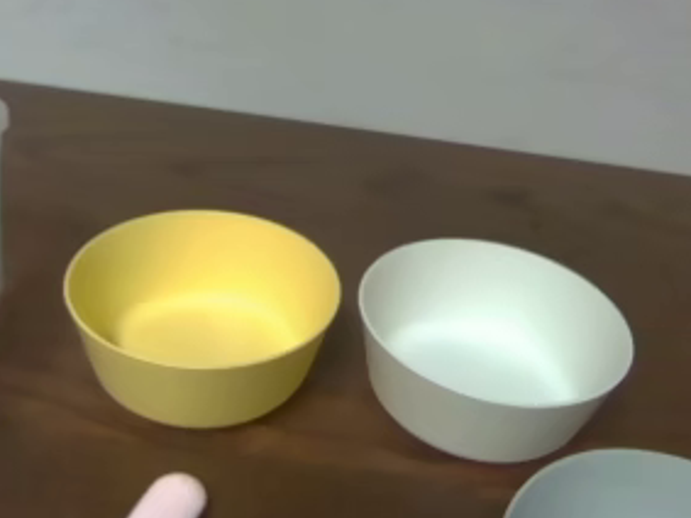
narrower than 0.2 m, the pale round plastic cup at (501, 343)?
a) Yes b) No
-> a
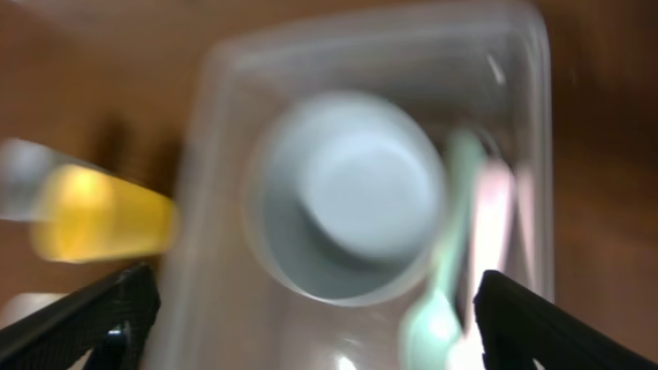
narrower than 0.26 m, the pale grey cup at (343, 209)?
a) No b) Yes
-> b
